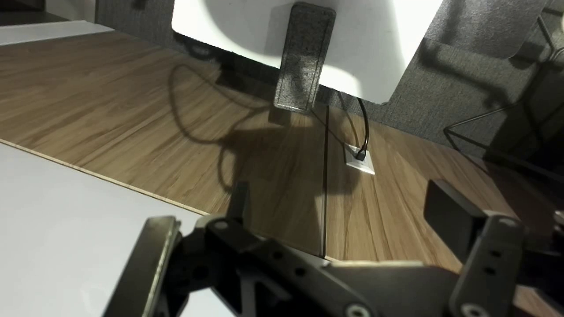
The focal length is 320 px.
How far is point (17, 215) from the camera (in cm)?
44.3
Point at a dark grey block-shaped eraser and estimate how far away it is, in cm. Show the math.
Pixel: (312, 18)
Opposite edges: (282, 53), (323, 62)
Size in pixels = sqrt((323 - 282)^2 + (62 - 53)^2) = 42 px
Actual size: about 5.3 cm
Depth = focal length * actual size / size in pixels = 320 * 5.3 / 42 = 40.4 cm
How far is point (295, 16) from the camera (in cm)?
38.8
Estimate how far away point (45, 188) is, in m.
0.491
